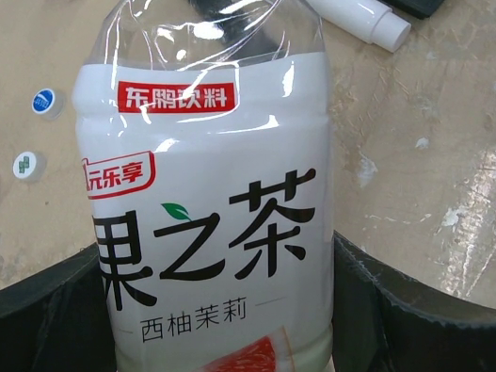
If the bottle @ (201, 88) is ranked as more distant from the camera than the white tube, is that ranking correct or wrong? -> Wrong
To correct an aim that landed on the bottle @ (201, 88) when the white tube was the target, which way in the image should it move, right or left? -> Right
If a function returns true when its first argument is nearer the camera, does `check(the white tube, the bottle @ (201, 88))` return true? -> No
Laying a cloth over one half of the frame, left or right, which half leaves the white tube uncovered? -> Left
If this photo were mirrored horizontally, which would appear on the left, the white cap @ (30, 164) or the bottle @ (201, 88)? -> The bottle
